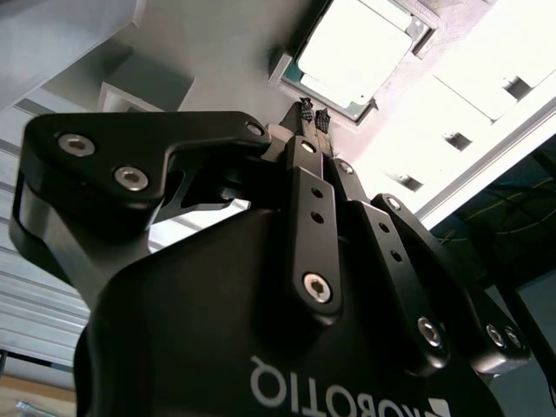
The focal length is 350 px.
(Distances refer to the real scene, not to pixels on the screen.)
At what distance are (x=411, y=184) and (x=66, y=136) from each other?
0.213 metres

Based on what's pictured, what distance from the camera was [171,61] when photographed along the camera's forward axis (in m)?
0.181

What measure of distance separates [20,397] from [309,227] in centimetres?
108.3

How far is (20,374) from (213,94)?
0.982 metres

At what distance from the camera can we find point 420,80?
0.184 m

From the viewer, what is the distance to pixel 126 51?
178 mm

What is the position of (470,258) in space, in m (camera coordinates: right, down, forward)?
(0.873, 0.230, 1.535)

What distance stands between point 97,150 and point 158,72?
0.379 feet

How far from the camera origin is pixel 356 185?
13.3cm

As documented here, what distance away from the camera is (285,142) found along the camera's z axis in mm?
137

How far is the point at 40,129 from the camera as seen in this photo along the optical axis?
0.075 meters

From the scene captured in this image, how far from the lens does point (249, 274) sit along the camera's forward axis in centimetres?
7.7

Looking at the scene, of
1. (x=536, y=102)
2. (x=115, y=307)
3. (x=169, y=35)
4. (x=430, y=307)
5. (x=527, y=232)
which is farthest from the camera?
(x=527, y=232)

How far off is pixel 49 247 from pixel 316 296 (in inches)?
2.63

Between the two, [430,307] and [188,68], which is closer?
[430,307]

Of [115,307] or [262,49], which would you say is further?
[262,49]

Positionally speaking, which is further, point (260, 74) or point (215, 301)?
point (260, 74)

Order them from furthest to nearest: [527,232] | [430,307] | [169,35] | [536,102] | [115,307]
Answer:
1. [527,232]
2. [536,102]
3. [169,35]
4. [430,307]
5. [115,307]

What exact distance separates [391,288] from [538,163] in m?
1.424

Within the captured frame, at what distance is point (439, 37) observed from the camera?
160mm

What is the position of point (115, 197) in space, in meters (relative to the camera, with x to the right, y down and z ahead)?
(-0.033, -0.002, 0.072)

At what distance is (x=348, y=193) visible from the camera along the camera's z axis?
124 millimetres

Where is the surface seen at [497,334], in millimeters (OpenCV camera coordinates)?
(61, 35, 94)
